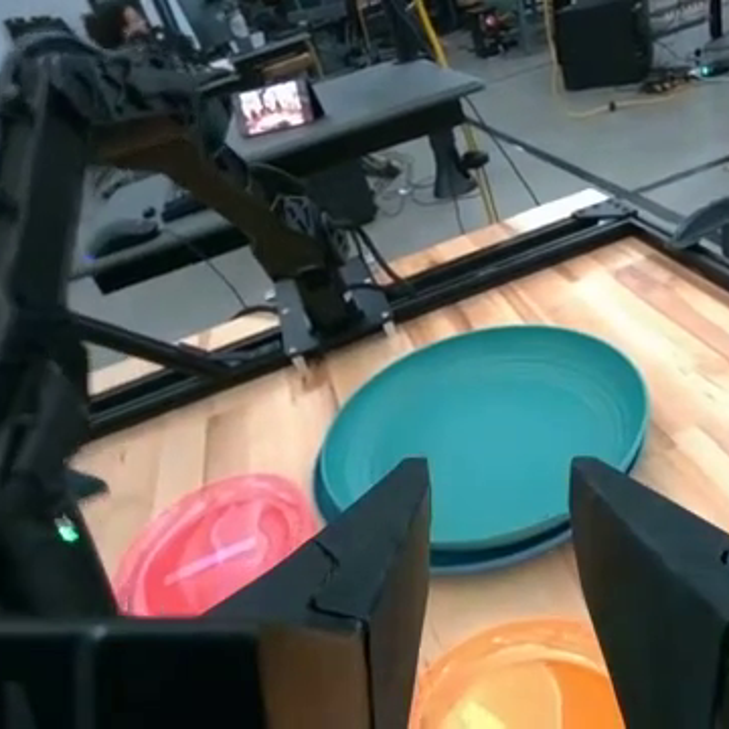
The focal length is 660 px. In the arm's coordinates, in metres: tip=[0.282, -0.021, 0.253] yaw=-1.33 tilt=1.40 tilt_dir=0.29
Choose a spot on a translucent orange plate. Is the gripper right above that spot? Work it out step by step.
Translucent orange plate: at (521, 679)
Going straight down, the gripper lands: below the image
Gap right in the image ≈ -0.038 m
Gap up in the image ≈ 0.134 m
Image right, in the arm's axes = (cos(yaw), sin(yaw)) = (cos(-1.33), sin(-1.33)) = (0.238, -0.971)
Image up, in the arm's axes = (-sin(yaw), cos(yaw)) = (0.971, 0.238)
Move = gap right * image right + gap up * image up = -0.038 * (0.238, -0.971) + 0.134 * (0.971, 0.238) = (0.121, 0.069) m
Target = tip + move = (0.282, -0.021) + (0.121, 0.069) = (0.403, 0.048) m
Distance to move = sqrt(0.121^2 + 0.069^2) = 0.139 m
Lined up (within 0.02 m)? 0.139 >= 0.02, so no
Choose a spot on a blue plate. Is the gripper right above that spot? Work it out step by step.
Blue plate: at (517, 397)
Going straight down, the gripper lands: below the image
Gap right in the image ≈ -0.015 m
Gap up in the image ≈ 0.378 m
Image right, in the arm's axes = (cos(yaw), sin(yaw)) = (cos(-1.33), sin(-1.33)) = (0.238, -0.971)
Image up, in the arm's axes = (-sin(yaw), cos(yaw)) = (0.971, 0.238)
Move = gap right * image right + gap up * image up = -0.015 * (0.238, -0.971) + 0.378 * (0.971, 0.238) = (0.363, 0.105) m
Target = tip + move = (0.282, -0.021) + (0.363, 0.105) = (0.645, 0.084) m
Distance to move = sqrt(0.363^2 + 0.105^2) = 0.378 m
Lined up (within 0.02 m)? 0.378 >= 0.02, so no
